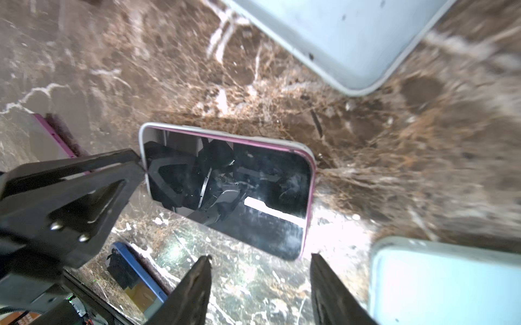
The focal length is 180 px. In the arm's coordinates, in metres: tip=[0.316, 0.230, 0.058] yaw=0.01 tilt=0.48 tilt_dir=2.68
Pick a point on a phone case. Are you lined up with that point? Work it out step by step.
Phone case: at (142, 132)
Where the gripper would land: (280, 226)
Gap right in the picture ≈ -0.126 m
Gap up in the picture ≈ 0.055 m
Picture right, in the arm's axes = (cos(yaw), sin(yaw)) = (cos(0.01), sin(0.01)) = (1.000, 0.010)
Picture up, in the arm's axes = (-sin(yaw), cos(yaw)) = (-0.010, 1.000)
Move = gap right × picture right + gap up × picture up = -0.126 × (1.000, 0.010) + 0.055 × (-0.010, 1.000) = (-0.127, 0.054) m
Goal = tip + move = (0.316, 0.230) + (-0.127, 0.054) = (0.189, 0.284) m
Length of the move = √((-0.127)² + 0.054²) = 0.138 m
Lined up (within 0.02 m)? 0.138 ≥ 0.02, so no
